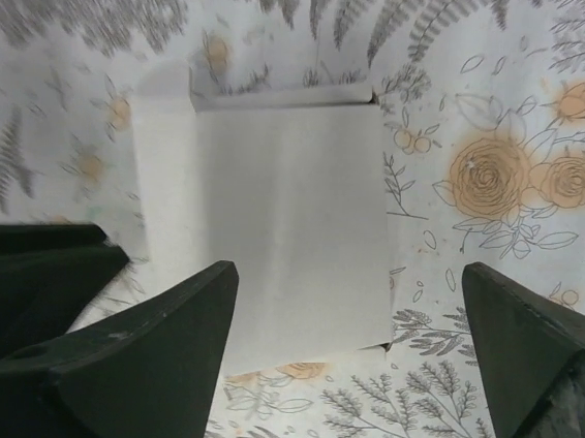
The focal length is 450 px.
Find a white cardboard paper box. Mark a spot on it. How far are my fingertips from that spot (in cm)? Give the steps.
Where the fingertips would meet: pixel (349, 273), depth ≈ 14.9 cm
White cardboard paper box: pixel (260, 177), depth ≈ 19.2 cm
Forward = object depth - fingertip depth = 19.2 - 14.9 = 4.3 cm
Right of the fingertips ≈ -3.8 cm
Down from the fingertips ≈ -3.6 cm
Straight-line distance = √(forward² + right² + down²) = √(4.3² + (-3.8)² + (-3.6)²) = 6.8 cm
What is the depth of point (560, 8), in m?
0.213
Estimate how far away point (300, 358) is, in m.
0.206
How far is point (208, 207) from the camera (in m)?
0.184
